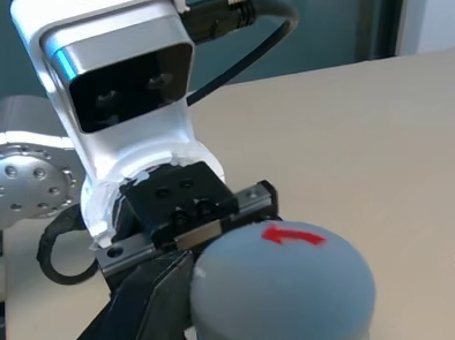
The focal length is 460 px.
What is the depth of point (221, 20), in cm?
17.8
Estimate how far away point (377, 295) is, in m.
0.424
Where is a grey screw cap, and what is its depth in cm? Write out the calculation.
Position in the image: (283, 291)
Endpoints: (191, 299), (374, 299)
Span in the image = 374 - 191 = 183 px
Physical span ≈ 5.2 cm
Depth = focal length · physical span / span in the image = 460 · 5.2 / 183 = 13.1 cm
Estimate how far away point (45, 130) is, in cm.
23.8
